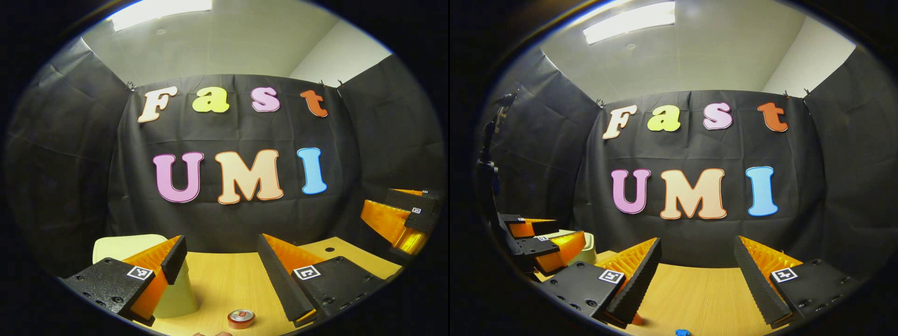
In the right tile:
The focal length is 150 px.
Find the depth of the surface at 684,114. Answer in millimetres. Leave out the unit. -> 968
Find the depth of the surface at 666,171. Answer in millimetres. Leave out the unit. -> 810
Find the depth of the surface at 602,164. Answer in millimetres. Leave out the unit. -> 917
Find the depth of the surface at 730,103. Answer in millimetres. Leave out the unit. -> 933
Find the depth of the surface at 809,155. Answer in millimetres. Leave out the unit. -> 616
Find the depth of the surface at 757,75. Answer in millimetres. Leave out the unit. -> 1847
